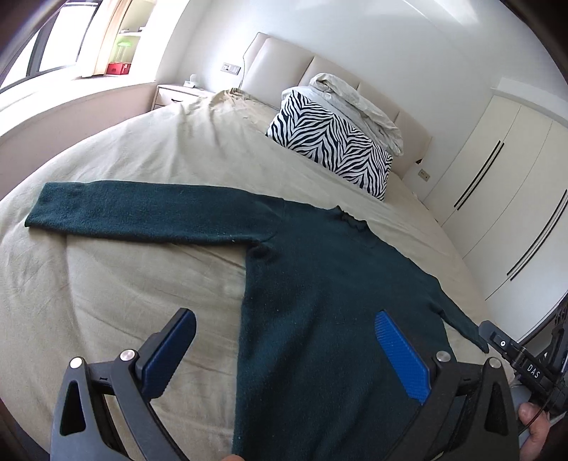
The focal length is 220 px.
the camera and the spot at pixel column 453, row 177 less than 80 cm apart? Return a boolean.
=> False
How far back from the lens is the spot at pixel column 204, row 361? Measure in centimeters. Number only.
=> 17.6
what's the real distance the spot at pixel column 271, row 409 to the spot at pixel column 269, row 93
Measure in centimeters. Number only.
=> 191.5
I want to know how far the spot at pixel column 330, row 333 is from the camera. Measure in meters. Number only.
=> 0.260
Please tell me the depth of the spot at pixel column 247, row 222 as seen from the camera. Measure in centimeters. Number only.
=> 33.9
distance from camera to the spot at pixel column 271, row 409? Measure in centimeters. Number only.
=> 15.8
